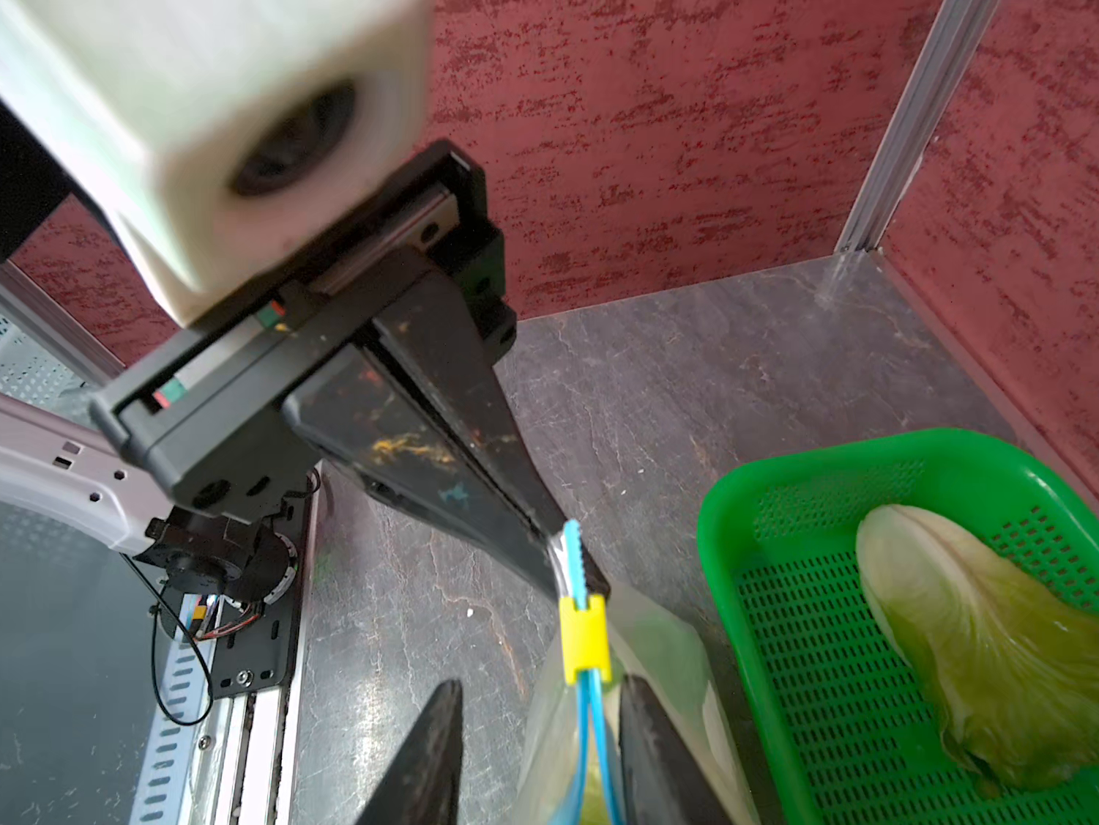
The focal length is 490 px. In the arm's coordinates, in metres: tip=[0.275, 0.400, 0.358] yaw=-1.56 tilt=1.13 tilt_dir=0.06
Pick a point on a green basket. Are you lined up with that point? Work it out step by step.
Green basket: at (885, 810)
Where the gripper would land if lowered straight down: (573, 807)
Error right in the image ≈ 0.214 m
Error up in the image ≈ 0.000 m
Image right, in the arm's axes = (cos(yaw), sin(yaw)) = (cos(-1.56), sin(-1.56)) = (0.011, -1.000)
Image up, in the arm's axes = (-sin(yaw), cos(yaw)) = (1.000, 0.011)
Move = error right · image right + error up · image up = 0.214 · (0.011, -1.000) + 0.000 · (1.000, 0.011) = (0.002, -0.214) m
Target = tip + move = (0.275, 0.400) + (0.002, -0.214) = (0.277, 0.186) m
Distance to move = √(0.002² + (-0.214)²) = 0.214 m
Lined up (within 0.02 m)? 0.214 ≥ 0.02, so no
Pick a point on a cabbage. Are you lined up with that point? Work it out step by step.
Cabbage: at (1046, 697)
Where the gripper would land if lowered straight down: (573, 807)
Error right in the image ≈ 0.280 m
Error up in the image ≈ 0.046 m
Image right, in the arm's axes = (cos(yaw), sin(yaw)) = (cos(-1.56), sin(-1.56)) = (0.011, -1.000)
Image up, in the arm's axes = (-sin(yaw), cos(yaw)) = (1.000, 0.011)
Move = error right · image right + error up · image up = 0.280 · (0.011, -1.000) + 0.046 · (1.000, 0.011) = (0.049, -0.279) m
Target = tip + move = (0.275, 0.400) + (0.049, -0.279) = (0.324, 0.121) m
Distance to move = √(0.049² + (-0.279)²) = 0.283 m
Lined up (within 0.02 m)? 0.283 ≥ 0.02, so no
